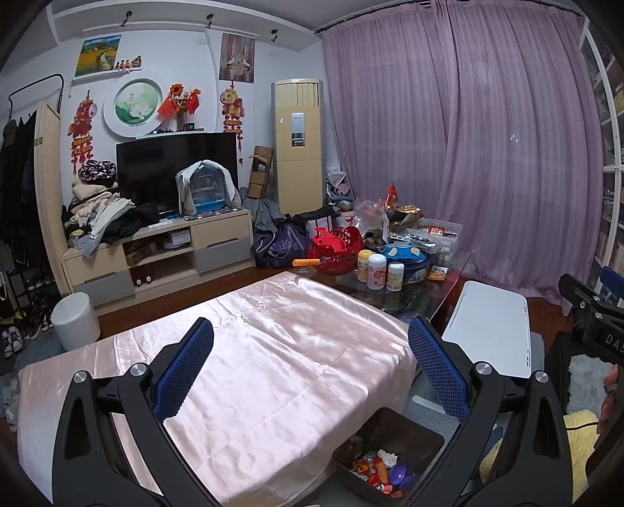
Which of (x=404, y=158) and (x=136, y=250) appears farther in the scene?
(x=404, y=158)

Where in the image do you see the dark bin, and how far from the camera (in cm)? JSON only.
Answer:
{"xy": [393, 432], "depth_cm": 45.4}

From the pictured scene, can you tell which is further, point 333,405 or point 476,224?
point 476,224

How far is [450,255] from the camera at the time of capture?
2.865 feet

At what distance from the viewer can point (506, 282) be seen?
132.4 centimetres

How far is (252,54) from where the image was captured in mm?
1871

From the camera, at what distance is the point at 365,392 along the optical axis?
374 mm

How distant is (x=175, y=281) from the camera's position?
151.2 cm

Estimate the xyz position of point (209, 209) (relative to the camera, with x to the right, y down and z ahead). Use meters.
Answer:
(-0.790, -0.317, 1.694)

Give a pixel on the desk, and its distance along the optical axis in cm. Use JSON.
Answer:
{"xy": [272, 351], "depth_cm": 48.6}

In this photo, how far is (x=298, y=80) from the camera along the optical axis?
1.831 metres

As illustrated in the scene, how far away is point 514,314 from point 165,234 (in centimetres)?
208.7

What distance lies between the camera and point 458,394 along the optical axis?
2.52 inches

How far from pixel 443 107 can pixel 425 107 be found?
156mm

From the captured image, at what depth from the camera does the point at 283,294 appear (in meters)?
0.721

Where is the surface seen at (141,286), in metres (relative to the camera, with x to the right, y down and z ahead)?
(-1.195, 0.249, 1.355)

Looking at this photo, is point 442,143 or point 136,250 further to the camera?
point 442,143

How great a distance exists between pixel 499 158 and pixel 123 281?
2705mm

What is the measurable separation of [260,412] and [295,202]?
6.539ft
